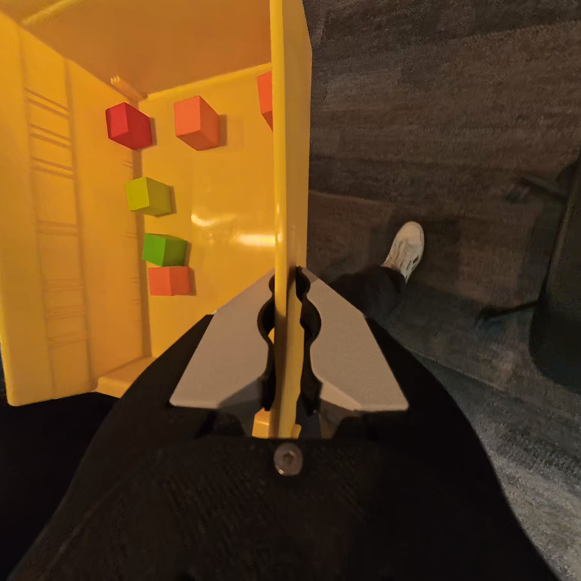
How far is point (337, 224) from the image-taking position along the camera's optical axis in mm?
1045

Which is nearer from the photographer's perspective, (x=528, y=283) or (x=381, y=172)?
(x=528, y=283)

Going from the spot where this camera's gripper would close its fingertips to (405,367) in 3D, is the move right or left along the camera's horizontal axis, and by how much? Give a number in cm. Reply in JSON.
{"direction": "right", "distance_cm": 3.5}

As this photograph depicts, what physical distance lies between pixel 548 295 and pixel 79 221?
1.533 ft

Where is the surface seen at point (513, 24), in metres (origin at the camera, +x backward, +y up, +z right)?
(-0.701, 0.765, 0.641)

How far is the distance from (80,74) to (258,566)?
0.32 meters

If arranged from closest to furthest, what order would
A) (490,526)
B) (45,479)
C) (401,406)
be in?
(490,526) < (401,406) < (45,479)

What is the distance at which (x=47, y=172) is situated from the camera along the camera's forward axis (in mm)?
188

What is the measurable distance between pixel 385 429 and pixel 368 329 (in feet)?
0.12

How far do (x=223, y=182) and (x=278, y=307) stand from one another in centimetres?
15.6

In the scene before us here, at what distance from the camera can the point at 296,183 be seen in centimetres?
12.9

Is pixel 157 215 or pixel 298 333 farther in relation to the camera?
pixel 157 215

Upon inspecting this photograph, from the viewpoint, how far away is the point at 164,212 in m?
0.23

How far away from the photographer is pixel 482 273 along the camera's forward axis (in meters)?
0.79

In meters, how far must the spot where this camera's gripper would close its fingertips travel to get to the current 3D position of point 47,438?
0.27

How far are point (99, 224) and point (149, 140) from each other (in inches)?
3.64

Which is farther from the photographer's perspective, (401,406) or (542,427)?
(542,427)

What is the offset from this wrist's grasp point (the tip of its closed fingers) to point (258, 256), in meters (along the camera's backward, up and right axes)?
(-0.061, 0.015, -0.028)

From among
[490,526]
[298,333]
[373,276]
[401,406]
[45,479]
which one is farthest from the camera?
[373,276]

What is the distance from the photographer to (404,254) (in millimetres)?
851

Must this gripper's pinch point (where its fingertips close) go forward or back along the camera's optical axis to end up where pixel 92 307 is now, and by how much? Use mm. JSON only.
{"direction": "forward", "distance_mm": 74}

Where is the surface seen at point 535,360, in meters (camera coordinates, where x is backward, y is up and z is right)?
(-0.411, -0.118, 0.413)

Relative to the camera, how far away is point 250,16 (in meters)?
0.16

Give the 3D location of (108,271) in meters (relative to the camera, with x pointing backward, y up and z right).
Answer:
(-0.233, 0.018, -0.174)

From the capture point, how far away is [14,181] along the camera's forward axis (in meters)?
0.17

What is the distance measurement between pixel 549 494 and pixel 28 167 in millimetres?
1349

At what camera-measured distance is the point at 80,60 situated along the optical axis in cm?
19.4
